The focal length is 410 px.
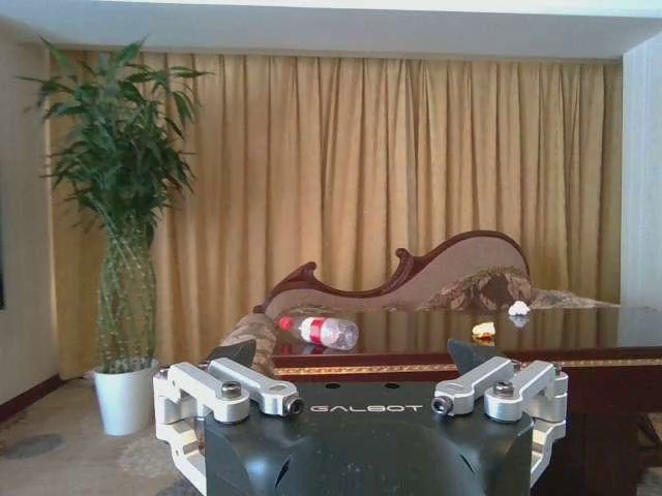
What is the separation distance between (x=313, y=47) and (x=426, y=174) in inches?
47.36

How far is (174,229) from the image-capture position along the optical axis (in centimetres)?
292.7

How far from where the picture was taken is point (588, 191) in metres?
3.176

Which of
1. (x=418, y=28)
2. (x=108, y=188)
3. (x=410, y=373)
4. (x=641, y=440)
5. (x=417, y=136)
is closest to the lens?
(x=410, y=373)

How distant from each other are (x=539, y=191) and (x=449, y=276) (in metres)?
1.325

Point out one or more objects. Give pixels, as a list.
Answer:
- white scrap [518,308]

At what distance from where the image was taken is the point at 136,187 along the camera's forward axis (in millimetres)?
2152

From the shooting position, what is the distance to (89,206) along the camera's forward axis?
2.228 m

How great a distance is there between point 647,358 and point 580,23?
2239 millimetres

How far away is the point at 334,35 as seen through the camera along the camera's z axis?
8.296 feet

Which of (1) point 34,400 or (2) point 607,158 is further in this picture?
(2) point 607,158

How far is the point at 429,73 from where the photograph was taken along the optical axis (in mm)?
3034

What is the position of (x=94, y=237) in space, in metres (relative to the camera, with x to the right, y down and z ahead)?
(-1.695, -0.116, 2.882)

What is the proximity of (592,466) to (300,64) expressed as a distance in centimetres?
285.3

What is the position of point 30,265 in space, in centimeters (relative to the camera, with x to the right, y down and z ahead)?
(-195.8, 7.5, 261.7)

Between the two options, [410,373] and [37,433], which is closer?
[410,373]

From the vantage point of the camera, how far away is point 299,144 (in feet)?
9.785

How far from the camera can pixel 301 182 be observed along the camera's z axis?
2.988 m
